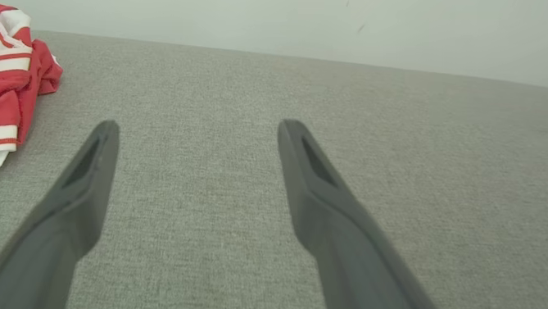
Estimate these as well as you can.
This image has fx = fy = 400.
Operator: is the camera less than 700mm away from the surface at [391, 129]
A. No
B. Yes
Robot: B. Yes
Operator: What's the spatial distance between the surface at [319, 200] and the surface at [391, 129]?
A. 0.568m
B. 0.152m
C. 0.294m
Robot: C. 0.294m
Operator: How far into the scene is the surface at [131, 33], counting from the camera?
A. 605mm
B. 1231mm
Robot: A. 605mm
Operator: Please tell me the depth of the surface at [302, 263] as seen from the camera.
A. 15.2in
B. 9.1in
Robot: B. 9.1in
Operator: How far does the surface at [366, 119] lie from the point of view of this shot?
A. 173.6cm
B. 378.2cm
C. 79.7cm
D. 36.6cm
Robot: D. 36.6cm
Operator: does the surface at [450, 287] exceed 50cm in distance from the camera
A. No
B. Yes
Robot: A. No
